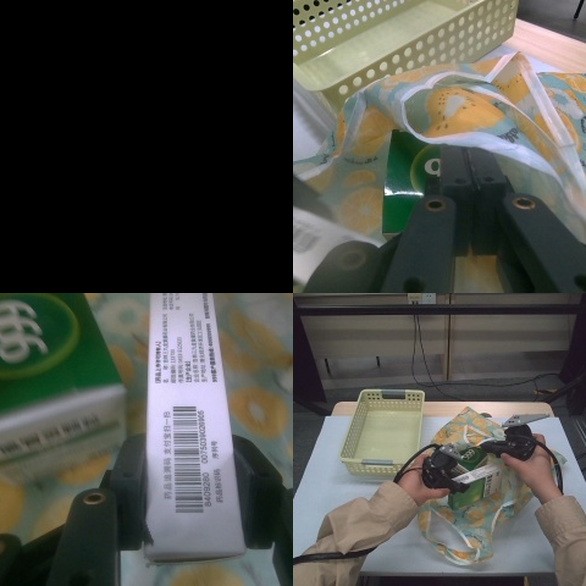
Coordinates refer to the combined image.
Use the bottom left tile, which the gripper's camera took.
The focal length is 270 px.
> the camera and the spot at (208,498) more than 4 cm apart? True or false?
True
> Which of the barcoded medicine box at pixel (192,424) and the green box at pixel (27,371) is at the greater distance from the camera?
The green box
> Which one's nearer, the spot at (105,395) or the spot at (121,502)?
The spot at (121,502)
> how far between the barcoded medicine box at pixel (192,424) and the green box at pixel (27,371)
7.8 cm
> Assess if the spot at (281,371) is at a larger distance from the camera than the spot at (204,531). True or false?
True
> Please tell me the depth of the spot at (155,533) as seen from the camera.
7.0 cm
